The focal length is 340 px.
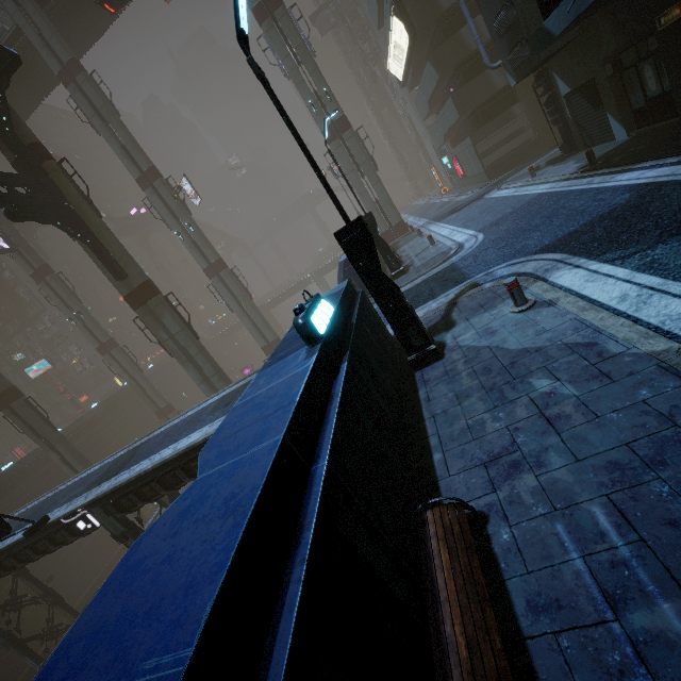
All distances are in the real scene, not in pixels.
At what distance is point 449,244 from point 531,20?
786 centimetres

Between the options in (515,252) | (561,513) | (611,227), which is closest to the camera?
(561,513)

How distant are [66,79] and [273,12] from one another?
1740 cm

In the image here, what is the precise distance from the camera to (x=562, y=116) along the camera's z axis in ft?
51.8

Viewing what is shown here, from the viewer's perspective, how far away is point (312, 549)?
76.2 inches

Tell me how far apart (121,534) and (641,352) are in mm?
19602

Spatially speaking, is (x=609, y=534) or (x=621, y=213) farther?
(x=621, y=213)

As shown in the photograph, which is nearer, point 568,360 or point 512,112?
point 568,360

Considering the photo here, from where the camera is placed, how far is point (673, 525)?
8.04 feet

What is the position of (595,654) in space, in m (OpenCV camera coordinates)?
(1.59, 1.97, 2.13)

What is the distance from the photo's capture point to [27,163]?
1848 centimetres

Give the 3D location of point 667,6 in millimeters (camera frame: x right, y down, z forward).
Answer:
(8716, -8886, 9070)

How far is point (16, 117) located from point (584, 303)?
27.7 m

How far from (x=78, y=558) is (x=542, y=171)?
51.3 m

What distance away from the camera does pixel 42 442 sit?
27125mm

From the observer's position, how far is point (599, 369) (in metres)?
4.06

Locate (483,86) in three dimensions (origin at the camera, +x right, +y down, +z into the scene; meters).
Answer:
(9.96, -17.65, 23.69)

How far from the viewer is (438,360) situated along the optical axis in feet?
21.4

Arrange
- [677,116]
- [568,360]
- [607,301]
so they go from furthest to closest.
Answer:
[677,116], [607,301], [568,360]

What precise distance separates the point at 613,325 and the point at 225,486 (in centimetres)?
511

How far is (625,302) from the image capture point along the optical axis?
16.0 ft

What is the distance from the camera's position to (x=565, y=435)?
3570 millimetres

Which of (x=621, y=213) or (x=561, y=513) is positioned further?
(x=621, y=213)
